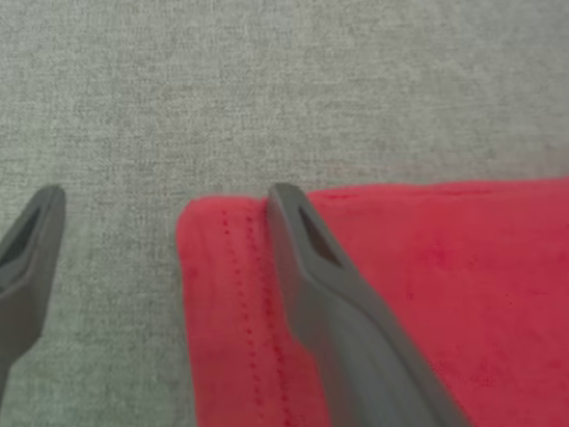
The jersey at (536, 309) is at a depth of 12.1 cm.
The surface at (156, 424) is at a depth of 10.3 cm.
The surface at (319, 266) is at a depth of 8.8 cm.
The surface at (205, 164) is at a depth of 12.9 cm.
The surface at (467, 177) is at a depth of 13.9 cm.
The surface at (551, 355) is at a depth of 11.8 cm.
